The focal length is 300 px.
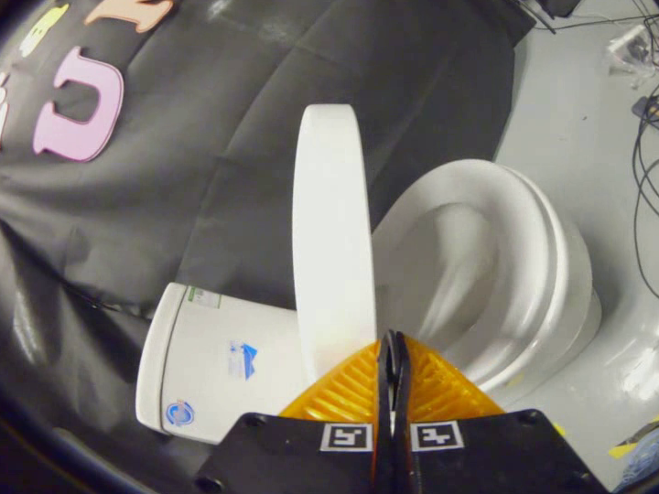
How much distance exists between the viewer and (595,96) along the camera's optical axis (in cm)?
45.0

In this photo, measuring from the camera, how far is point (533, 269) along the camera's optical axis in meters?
0.20

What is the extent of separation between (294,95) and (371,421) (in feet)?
2.22

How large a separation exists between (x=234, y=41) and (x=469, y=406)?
763mm

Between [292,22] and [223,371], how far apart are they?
798mm

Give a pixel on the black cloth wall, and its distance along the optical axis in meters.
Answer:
(243, 112), 0.585 meters

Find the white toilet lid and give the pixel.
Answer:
[335,231]

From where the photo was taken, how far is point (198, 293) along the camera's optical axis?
53.4 cm

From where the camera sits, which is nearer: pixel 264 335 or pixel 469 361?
pixel 469 361

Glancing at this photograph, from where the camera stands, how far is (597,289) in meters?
0.40

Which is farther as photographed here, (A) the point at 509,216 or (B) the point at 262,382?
(B) the point at 262,382

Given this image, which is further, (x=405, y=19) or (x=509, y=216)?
(x=405, y=19)

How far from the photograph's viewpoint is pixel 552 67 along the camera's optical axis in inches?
23.22

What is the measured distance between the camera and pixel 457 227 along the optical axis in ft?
1.10

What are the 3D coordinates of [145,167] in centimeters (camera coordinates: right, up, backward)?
(-45.4, 19.7, -59.5)

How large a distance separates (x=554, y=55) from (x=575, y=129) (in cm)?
41.8

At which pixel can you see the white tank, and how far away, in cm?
(207, 361), 41.8 cm

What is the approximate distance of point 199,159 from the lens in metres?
0.62

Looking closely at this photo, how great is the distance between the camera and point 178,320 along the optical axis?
1.507 feet

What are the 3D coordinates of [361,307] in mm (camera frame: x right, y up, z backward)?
(14, -33, -140)
